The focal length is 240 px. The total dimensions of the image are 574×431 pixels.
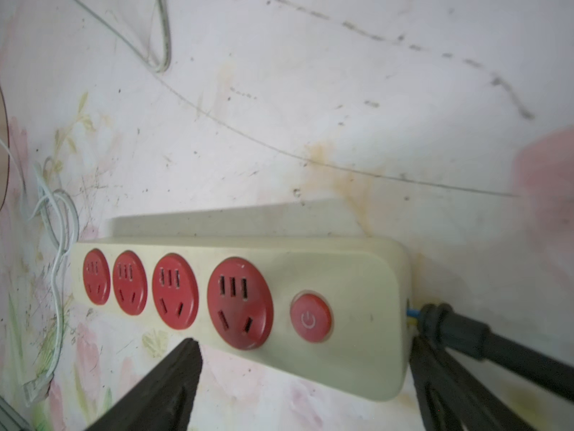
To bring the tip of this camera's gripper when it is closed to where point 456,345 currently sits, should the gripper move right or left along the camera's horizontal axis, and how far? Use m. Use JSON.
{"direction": "right", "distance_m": 0.046}

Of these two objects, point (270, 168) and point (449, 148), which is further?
point (270, 168)

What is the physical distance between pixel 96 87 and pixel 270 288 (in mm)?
259

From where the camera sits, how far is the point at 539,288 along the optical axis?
74 mm

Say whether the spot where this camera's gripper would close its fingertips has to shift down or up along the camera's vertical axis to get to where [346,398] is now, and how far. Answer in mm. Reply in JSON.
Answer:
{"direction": "down", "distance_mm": 32}

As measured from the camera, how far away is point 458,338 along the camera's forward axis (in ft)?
0.236

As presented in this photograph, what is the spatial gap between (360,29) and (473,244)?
94mm

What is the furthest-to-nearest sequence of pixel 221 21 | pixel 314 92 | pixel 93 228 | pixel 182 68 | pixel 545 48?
pixel 93 228 → pixel 182 68 → pixel 221 21 → pixel 314 92 → pixel 545 48

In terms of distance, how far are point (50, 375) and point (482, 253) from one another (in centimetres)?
47.6

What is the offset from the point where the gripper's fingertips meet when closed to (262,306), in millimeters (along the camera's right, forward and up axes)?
(-16, 0, 16)

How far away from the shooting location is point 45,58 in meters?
0.300

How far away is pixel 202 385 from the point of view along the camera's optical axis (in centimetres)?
17.2

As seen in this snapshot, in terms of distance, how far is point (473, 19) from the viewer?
8.0 centimetres

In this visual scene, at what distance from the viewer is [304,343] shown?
91 mm

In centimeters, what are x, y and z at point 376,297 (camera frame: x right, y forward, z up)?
(2.9, 7.6, -2.4)

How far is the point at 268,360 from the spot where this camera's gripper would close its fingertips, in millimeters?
16

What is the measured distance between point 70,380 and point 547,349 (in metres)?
0.427

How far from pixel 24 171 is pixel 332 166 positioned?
460 millimetres

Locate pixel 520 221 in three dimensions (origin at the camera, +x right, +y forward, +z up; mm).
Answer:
(79, 76, -2)

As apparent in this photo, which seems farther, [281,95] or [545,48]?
[281,95]

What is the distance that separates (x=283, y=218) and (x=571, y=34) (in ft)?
0.393

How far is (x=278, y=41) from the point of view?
124 millimetres

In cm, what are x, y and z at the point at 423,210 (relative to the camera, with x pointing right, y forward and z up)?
(5.4, 9.2, 0.2)

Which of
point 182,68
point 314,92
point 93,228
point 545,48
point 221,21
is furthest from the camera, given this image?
point 93,228

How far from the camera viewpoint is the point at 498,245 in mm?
80

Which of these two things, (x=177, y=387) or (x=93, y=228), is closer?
(x=177, y=387)

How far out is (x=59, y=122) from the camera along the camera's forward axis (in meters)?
0.285
